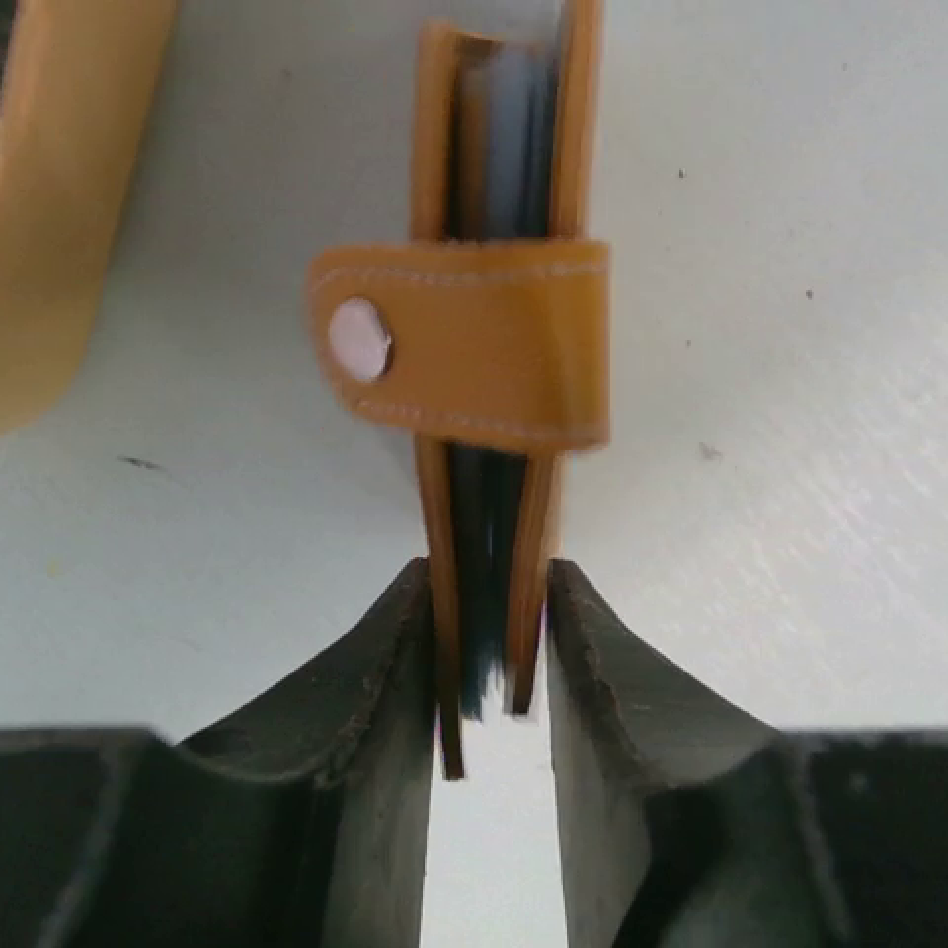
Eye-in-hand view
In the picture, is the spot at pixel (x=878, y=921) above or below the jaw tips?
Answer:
Below
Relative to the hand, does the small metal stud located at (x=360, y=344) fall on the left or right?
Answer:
Left
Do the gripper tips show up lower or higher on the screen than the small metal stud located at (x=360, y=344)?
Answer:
Lower
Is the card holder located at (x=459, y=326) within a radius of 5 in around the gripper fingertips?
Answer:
Yep
